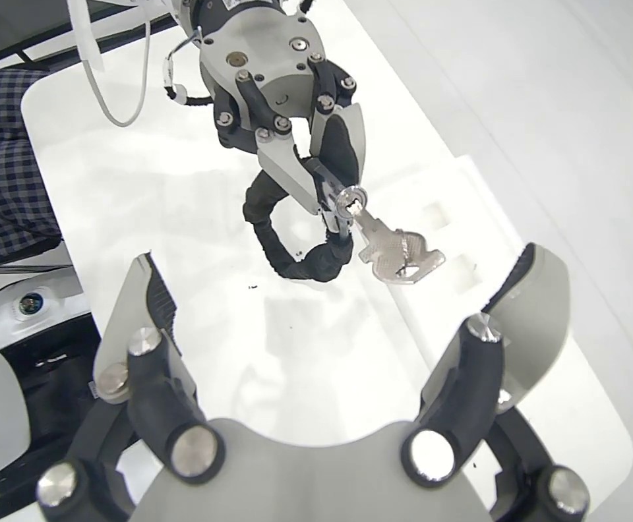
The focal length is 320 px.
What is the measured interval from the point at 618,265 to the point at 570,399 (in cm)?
106.2

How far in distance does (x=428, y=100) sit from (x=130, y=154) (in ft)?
3.79

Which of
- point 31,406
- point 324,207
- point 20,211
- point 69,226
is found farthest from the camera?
point 31,406

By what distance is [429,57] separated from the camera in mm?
1262

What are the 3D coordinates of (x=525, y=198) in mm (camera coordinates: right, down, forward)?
(805, -237, 1169)

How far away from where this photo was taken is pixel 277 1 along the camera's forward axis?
203 mm

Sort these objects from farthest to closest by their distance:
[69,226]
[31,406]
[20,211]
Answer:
1. [31,406]
2. [20,211]
3. [69,226]

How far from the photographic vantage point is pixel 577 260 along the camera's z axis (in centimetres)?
113.2

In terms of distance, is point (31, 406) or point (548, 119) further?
point (548, 119)

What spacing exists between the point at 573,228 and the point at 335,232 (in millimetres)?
1378

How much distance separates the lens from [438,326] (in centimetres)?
43.5

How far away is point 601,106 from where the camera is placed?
128.2 cm

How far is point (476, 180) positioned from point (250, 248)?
361mm

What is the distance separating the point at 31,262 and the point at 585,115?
2.01 metres

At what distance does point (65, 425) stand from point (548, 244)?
5.049 feet

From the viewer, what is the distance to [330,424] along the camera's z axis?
43.5cm

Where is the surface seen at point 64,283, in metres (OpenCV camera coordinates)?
(-0.538, 0.050, 0.672)

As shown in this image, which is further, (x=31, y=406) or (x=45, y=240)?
(x=31, y=406)

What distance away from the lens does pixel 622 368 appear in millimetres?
1063

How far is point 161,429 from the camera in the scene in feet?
0.22

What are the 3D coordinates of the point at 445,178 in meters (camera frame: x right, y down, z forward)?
(0.195, -0.124, 0.471)

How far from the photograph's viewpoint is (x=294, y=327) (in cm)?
45.4

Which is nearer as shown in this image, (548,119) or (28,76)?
(28,76)
